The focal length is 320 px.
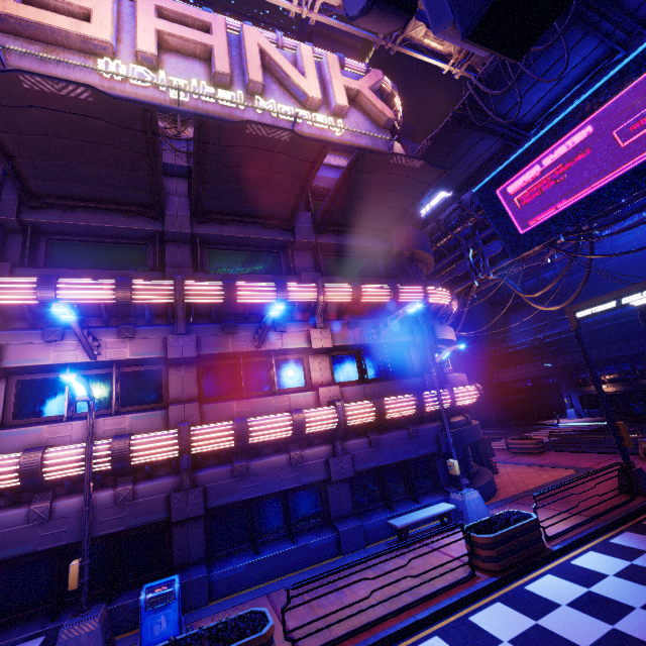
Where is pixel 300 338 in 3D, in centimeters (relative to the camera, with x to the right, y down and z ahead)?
(-88, 60, 1245)

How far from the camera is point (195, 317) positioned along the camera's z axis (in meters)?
11.4

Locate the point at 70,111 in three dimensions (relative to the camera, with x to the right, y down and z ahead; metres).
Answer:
(-6.32, -5.28, 8.07)

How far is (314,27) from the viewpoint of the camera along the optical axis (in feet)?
71.0

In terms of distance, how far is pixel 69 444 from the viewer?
29.1ft

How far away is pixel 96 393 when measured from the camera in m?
10.0

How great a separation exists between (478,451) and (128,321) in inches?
708

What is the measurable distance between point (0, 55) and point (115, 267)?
7144 mm

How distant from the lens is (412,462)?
13398 millimetres

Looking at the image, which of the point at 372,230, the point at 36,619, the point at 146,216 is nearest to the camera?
the point at 36,619

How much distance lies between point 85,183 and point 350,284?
377 inches

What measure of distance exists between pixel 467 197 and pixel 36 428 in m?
21.5

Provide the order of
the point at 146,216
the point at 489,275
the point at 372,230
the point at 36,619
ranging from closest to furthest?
the point at 36,619
the point at 146,216
the point at 372,230
the point at 489,275

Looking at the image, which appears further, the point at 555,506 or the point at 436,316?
the point at 436,316

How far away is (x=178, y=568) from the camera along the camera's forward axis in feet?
30.3

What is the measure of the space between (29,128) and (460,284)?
20956 millimetres

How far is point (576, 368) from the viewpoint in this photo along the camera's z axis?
1361 inches

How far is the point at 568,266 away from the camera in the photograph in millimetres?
15305

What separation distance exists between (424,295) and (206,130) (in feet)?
34.1

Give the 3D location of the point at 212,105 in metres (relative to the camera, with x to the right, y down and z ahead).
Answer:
(-4.45, -8.75, 12.99)

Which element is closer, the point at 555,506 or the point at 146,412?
the point at 146,412

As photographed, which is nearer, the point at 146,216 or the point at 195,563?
the point at 195,563

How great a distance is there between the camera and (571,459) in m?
18.0
